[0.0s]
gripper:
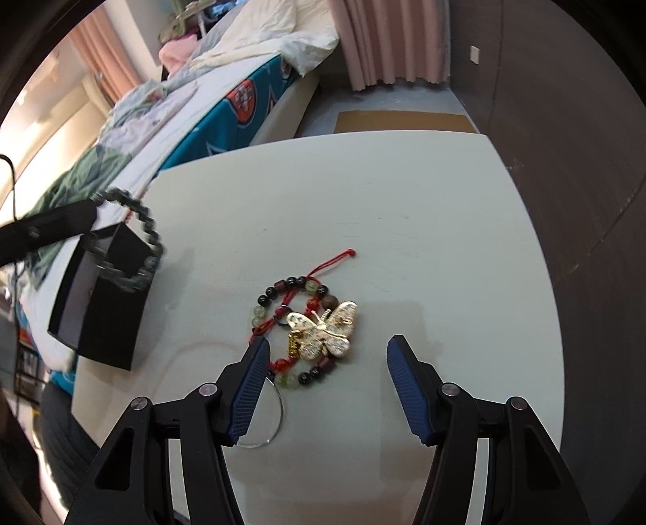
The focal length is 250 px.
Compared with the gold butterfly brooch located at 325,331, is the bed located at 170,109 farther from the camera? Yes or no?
yes
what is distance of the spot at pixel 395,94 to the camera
113.4 cm
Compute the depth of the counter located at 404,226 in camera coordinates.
16.5 cm
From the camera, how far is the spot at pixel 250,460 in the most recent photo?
11.3 cm
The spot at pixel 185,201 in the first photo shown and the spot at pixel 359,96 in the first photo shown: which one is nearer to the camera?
the spot at pixel 185,201 in the first photo shown
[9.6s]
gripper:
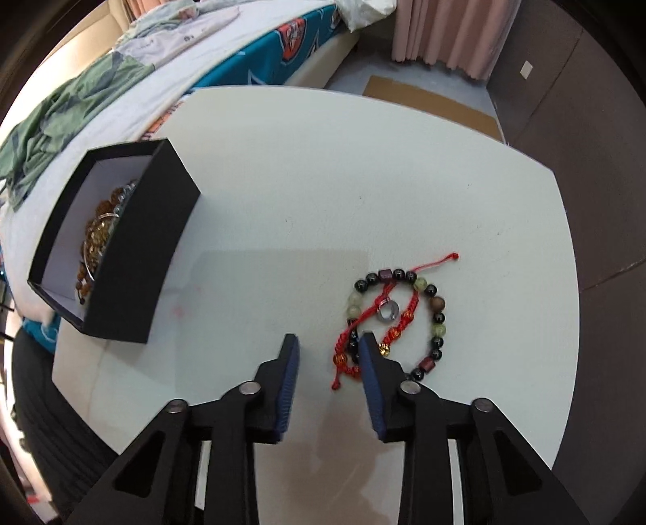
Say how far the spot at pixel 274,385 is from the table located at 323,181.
13.5 cm
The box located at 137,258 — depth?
11.1 cm
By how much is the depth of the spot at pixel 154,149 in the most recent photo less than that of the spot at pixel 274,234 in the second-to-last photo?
7.5 cm
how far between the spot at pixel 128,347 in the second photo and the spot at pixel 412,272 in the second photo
19.4 cm
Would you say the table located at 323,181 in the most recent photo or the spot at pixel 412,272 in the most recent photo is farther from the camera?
the table located at 323,181 in the most recent photo
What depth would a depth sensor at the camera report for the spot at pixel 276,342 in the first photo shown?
14.7 cm
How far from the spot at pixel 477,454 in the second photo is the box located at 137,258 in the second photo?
17.4 cm
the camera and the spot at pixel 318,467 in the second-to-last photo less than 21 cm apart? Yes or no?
yes
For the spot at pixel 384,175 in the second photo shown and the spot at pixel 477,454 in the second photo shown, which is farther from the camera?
the spot at pixel 384,175 in the second photo shown
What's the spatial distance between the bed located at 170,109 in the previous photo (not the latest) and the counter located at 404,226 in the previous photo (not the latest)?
74.3 cm
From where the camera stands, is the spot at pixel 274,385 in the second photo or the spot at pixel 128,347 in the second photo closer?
the spot at pixel 274,385 in the second photo
